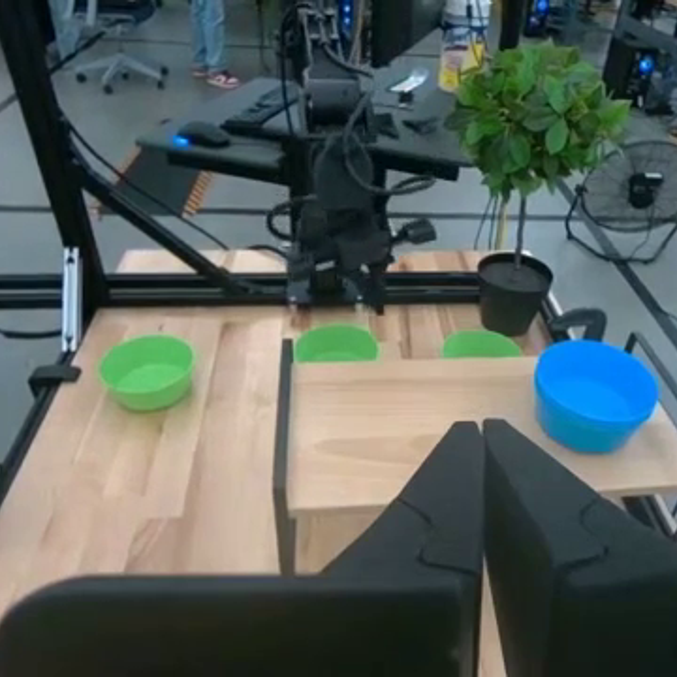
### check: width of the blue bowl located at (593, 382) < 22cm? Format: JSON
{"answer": true}

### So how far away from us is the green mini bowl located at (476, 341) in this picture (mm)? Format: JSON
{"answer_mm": 934}

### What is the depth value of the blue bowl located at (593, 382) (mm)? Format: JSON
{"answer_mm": 631}

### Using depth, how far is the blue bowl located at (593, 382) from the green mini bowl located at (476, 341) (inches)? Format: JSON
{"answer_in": 12.6}

